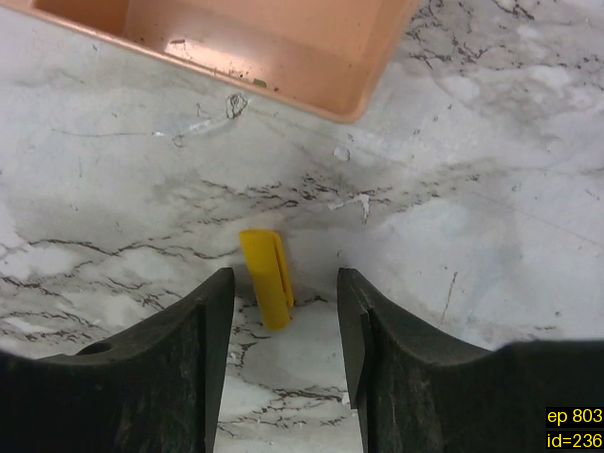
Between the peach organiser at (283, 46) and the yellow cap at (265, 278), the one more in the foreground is the peach organiser.
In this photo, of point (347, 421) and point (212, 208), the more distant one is point (347, 421).
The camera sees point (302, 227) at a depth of 146 mm.
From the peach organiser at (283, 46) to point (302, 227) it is 64 mm.
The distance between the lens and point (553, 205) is 140 mm.
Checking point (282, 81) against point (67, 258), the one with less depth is point (282, 81).
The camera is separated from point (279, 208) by 144 mm.
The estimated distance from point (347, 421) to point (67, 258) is 142 mm.
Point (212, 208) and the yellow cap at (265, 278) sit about 34 mm from each other.
